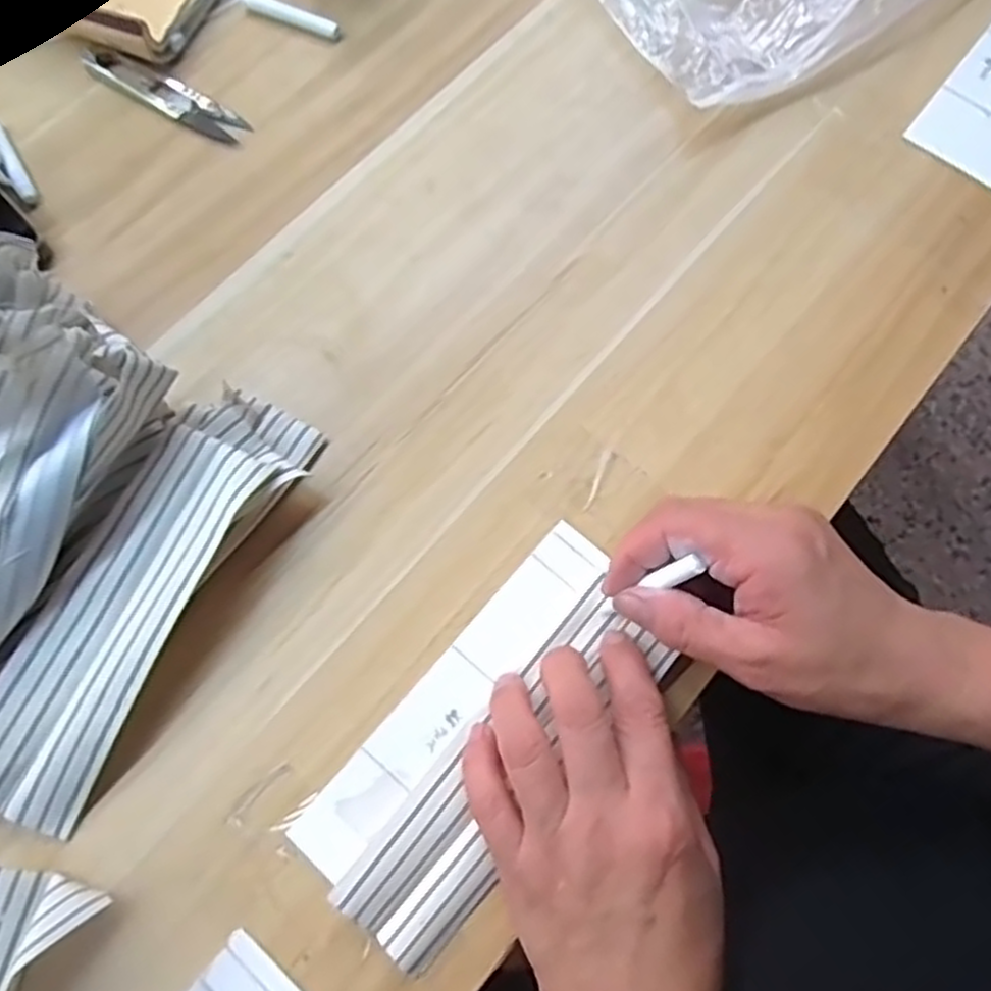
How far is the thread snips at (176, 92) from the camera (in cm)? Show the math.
Endpoints: (82, 53), (235, 137)
Actual size ≈ 9.5 cm
Size in pixels = √((235 - 82)² + (137 - 53)²) = 175 px
Focal length ≈ 790 px
Distance from the camera = focal length · actual size / size in pixels = 790 · 9.5 / 175 = 42.9 cm
